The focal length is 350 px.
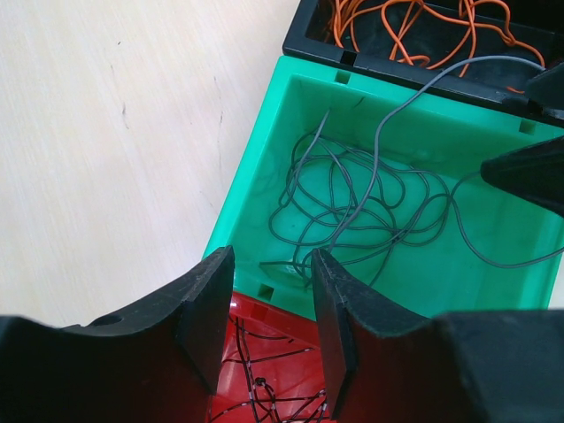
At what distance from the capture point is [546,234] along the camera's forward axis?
0.569ft

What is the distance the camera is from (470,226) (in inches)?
8.73

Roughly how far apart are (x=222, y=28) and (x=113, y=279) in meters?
0.208

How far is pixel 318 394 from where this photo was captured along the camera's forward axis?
220 mm

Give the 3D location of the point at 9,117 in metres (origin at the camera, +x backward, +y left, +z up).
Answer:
(-0.286, 0.225, 0.078)

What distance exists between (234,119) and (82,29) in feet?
0.519

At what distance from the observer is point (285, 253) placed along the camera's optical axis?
0.233 metres

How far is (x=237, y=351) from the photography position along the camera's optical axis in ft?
0.753

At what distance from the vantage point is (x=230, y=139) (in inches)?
10.10

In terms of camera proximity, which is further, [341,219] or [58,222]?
[58,222]

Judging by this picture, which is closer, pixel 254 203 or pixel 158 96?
pixel 254 203

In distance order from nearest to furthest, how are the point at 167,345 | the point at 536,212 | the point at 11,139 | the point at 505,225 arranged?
the point at 167,345
the point at 536,212
the point at 505,225
the point at 11,139

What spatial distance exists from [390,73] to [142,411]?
0.540 ft

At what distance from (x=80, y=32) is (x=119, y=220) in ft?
0.546

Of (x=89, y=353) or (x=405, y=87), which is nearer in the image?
(x=89, y=353)

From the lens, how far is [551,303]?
0.699ft

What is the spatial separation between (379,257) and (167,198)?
15.6 cm

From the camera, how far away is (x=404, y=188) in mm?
229

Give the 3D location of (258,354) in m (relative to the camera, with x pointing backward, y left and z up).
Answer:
(-0.228, 0.015, -0.095)

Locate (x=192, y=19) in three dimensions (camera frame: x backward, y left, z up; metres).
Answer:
(-0.277, 0.071, 0.154)

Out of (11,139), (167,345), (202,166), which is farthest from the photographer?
(11,139)

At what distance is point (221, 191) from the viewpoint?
251mm

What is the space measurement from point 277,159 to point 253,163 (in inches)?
1.22
